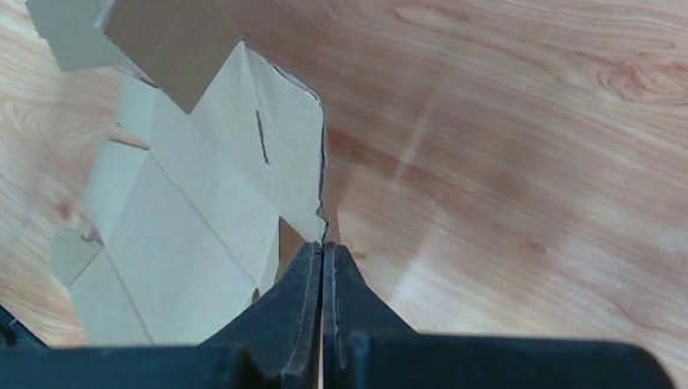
Input: Guess how far pixel x=508, y=224 is from the lens.
Output: 29.4 cm
Input: Is pixel x=188, y=195 farther from the camera than pixel x=120, y=24?
Output: yes
Input: Of pixel x=122, y=115 and pixel x=540, y=11, which is a longer way from the camera?
Output: pixel x=122, y=115
Input: Could you estimate how far pixel x=21, y=146 is from the camera?
Output: 44.2 cm
Input: Pixel x=21, y=146 is how far from pixel x=540, y=11?
Output: 43.2 cm
Input: Where along the depth axis is pixel x=547, y=95, counting from the camera?
Output: 28.7 cm
Input: Find the distance between pixel x=508, y=224 and pixel x=547, y=95.
Output: 7.5 cm
Input: Using depth, how far is pixel x=120, y=24 from pixel x=122, y=115?
Output: 25.4 cm
